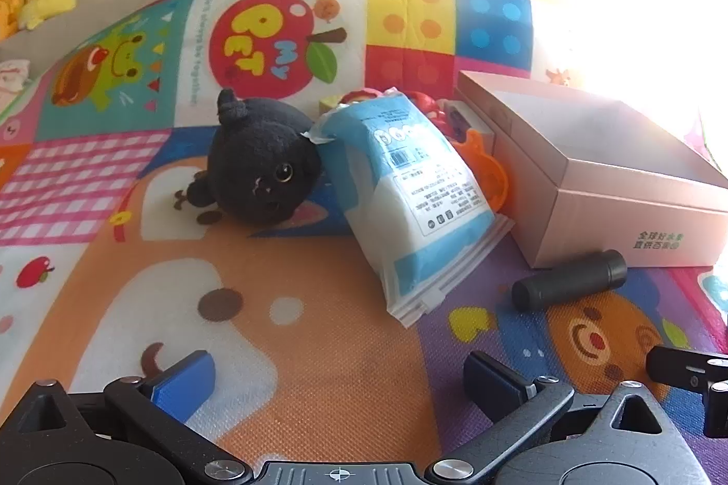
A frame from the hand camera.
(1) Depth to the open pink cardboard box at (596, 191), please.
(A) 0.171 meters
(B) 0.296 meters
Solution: A
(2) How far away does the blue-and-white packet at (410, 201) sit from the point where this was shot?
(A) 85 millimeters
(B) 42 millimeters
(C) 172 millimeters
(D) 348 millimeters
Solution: C
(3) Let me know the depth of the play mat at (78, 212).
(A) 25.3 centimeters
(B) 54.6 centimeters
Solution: A
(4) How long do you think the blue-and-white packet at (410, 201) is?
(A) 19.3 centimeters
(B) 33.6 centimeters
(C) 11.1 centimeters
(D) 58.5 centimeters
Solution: C
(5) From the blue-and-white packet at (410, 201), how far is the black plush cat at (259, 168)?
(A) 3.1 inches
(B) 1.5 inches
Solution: A
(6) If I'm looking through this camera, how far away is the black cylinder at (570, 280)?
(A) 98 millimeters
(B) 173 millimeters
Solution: B
